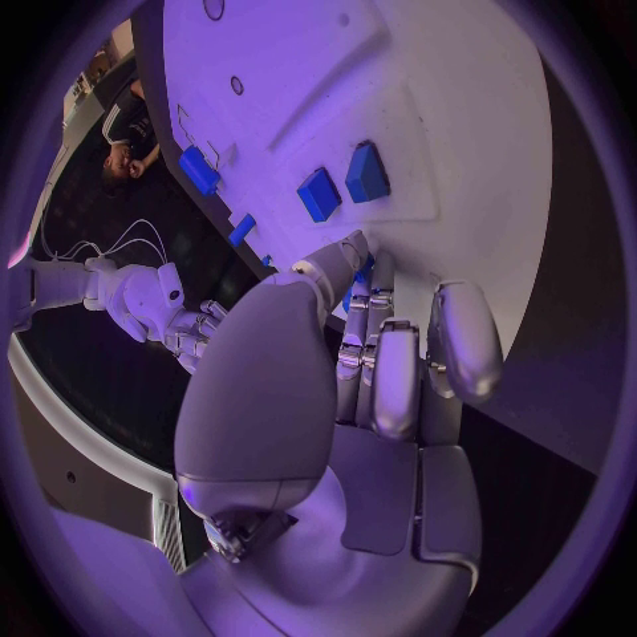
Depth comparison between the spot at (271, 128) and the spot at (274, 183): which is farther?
spot at (274, 183)
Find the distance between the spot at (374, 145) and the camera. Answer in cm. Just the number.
6.6
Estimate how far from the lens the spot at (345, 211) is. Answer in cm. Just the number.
11.3
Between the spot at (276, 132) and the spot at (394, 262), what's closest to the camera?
spot at (276, 132)
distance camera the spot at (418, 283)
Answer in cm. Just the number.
12.4
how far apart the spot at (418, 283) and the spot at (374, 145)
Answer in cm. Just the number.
8.8
